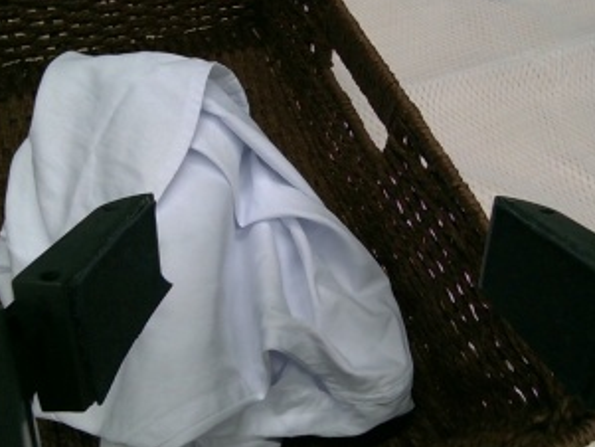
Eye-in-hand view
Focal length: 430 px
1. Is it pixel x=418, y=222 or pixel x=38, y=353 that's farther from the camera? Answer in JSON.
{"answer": "pixel x=418, y=222"}
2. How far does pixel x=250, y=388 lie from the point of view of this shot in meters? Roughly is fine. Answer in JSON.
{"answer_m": 0.20}
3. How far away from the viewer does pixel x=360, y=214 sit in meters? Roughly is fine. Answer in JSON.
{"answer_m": 0.29}
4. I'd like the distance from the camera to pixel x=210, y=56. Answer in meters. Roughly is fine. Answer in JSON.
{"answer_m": 0.37}
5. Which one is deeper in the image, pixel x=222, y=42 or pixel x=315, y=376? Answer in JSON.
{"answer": "pixel x=222, y=42"}
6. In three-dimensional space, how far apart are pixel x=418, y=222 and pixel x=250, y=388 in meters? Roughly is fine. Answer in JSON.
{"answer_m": 0.12}
